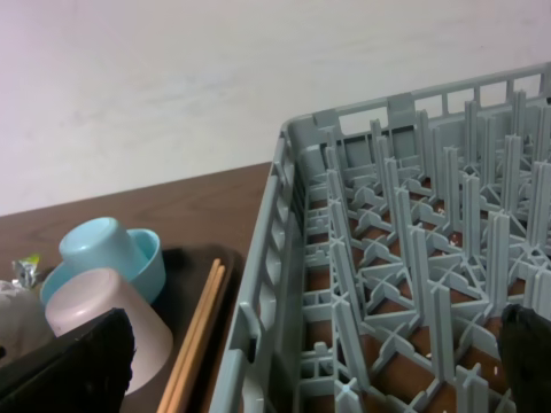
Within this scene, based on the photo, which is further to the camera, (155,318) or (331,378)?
(155,318)

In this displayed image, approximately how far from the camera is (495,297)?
25.7cm

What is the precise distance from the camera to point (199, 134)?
61.9 cm

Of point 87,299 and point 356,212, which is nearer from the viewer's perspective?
point 87,299

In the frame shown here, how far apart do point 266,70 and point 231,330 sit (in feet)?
1.463

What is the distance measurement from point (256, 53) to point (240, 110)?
9.0 cm

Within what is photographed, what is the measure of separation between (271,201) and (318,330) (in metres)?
0.112

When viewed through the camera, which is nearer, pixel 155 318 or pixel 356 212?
pixel 155 318

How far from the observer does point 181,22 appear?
53.7 centimetres

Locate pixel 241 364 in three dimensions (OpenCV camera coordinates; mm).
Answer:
(-15, 74, 177)

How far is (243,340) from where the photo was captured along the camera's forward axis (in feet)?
0.651

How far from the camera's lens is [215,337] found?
0.333 metres

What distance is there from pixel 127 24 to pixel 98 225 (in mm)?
330

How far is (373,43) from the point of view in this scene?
513 mm

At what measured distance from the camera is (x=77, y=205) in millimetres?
698

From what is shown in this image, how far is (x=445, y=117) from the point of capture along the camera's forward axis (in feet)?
1.437

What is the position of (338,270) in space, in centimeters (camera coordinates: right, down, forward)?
(4.5, 4.6, 26.5)

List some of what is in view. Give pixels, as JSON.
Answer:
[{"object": "large grey plastic dishwasher rack", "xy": [460, 231]}]
